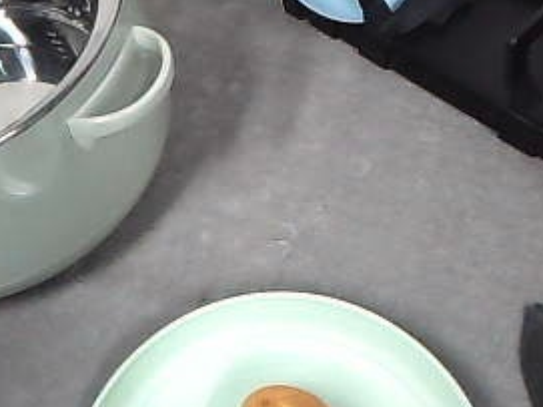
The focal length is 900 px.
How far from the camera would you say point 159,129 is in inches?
20.27

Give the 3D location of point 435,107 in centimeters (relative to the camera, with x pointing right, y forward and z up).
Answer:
(10.3, 57.8, 6.1)

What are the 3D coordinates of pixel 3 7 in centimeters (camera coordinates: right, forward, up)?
(-17.5, 57.2, 12.8)

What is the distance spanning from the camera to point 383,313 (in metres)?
0.504

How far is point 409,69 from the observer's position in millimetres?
587

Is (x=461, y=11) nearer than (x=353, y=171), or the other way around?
(x=353, y=171)

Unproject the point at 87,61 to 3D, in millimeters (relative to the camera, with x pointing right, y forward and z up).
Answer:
(-94, 452, 72)

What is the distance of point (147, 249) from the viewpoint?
0.544 m

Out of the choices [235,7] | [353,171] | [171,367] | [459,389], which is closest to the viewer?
[459,389]

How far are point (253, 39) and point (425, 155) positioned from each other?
154 millimetres

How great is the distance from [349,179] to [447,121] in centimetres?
7.3

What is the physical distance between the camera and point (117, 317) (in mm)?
520

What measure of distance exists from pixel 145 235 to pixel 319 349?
132mm

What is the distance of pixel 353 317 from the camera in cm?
47.7

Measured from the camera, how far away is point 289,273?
524mm

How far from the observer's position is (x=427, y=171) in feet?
1.812

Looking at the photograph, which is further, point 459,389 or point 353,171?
point 353,171

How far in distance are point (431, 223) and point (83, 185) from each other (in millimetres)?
199

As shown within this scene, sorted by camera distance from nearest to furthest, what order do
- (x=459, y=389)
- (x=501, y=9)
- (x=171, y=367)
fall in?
(x=459, y=389) < (x=171, y=367) < (x=501, y=9)

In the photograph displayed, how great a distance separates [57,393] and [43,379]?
1.3cm

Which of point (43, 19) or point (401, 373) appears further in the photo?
point (43, 19)

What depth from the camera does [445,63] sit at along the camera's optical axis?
0.584m

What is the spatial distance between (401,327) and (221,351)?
9.7cm
